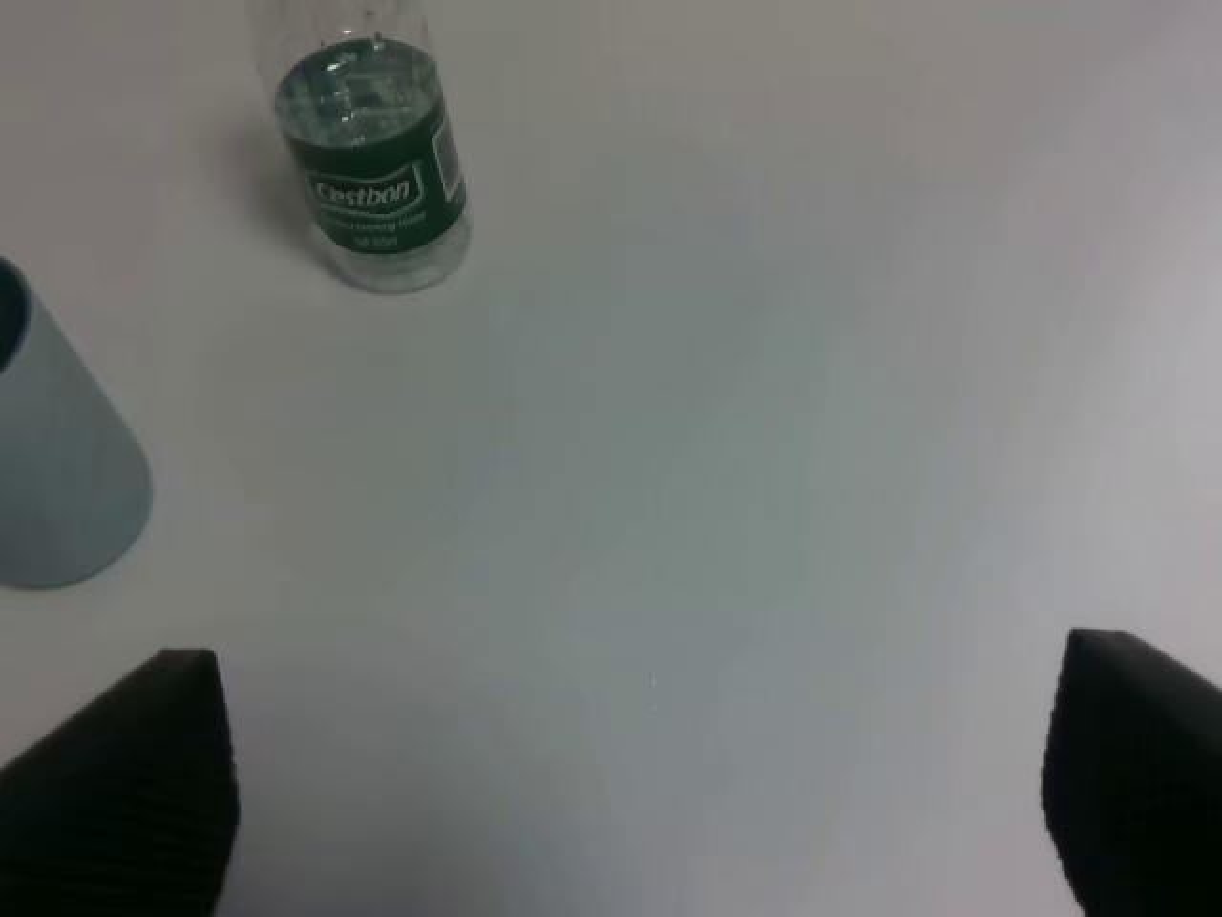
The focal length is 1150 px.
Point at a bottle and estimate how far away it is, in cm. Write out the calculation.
Location: (346, 65)
Endpoints: (292, 154), (448, 117)
Span in the image = √((448 − 292)² + (154 − 117)²) = 160 px
Physical span ≈ 5.3 cm
Distance = focal length × physical span / span in the image = 1150 × 5.3 / 160 = 38.1 cm
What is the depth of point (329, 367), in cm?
43.3
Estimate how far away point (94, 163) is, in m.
0.51
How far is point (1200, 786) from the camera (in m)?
0.10
